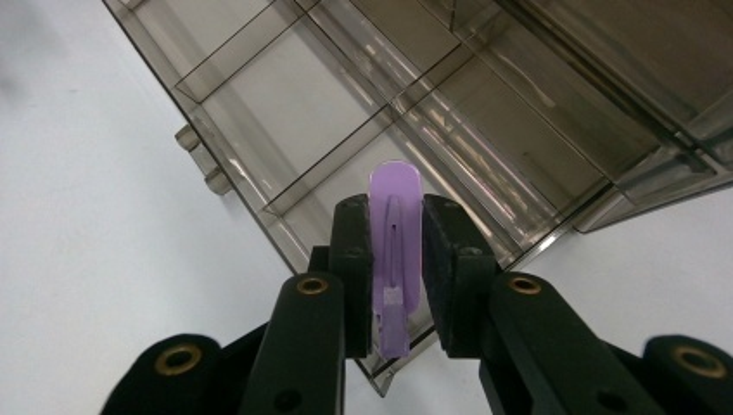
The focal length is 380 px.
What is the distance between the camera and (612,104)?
3.45 inches

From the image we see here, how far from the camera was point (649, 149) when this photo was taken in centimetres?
8.7

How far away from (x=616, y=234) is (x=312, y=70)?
0.143 m

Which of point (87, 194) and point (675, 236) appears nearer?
point (675, 236)

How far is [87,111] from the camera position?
7.47 inches

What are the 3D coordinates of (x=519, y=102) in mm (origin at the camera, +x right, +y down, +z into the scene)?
(63, -43, 153)

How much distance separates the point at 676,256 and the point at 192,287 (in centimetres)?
19.1

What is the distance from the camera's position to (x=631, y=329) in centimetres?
13.4

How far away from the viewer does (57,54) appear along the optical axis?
0.202m

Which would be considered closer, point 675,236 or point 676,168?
point 676,168

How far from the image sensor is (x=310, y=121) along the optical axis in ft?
0.550

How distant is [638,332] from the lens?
13.3 centimetres

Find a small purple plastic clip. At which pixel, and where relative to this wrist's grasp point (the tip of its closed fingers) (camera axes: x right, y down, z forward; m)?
(395, 251), offset (-0.002, 0.004, -0.021)

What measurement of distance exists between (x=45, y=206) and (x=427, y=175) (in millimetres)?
184

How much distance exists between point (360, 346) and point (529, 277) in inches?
1.44

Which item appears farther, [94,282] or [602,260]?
[94,282]

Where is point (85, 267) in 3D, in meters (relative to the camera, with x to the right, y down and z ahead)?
(-0.129, 0.028, 0.172)

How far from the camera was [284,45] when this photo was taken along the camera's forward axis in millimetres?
177
